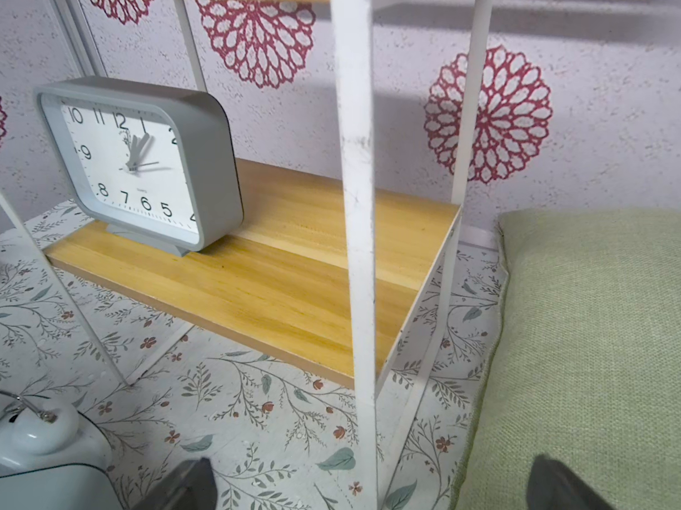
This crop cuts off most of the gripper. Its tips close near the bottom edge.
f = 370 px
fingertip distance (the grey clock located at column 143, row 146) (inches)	10.7
